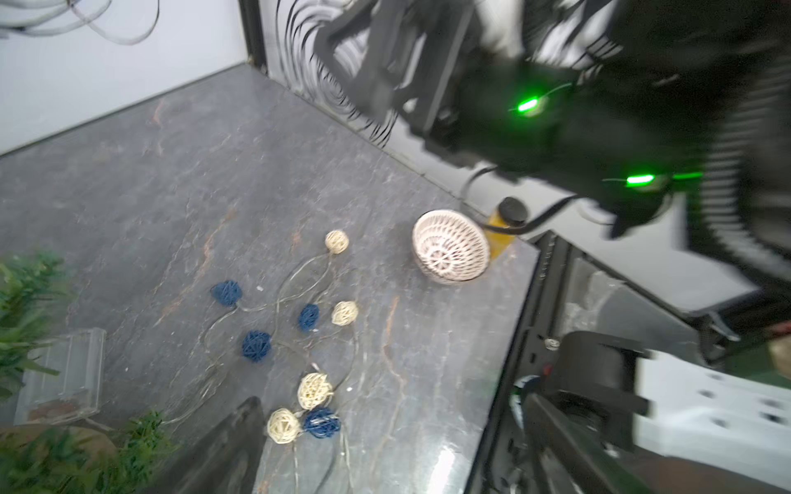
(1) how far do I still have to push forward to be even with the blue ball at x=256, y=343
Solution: 16.7cm from the fingertips.
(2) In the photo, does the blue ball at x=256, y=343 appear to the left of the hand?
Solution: Yep
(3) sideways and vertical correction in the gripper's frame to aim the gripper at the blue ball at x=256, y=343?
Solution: It's 15.0cm to the left and 13.6cm down.
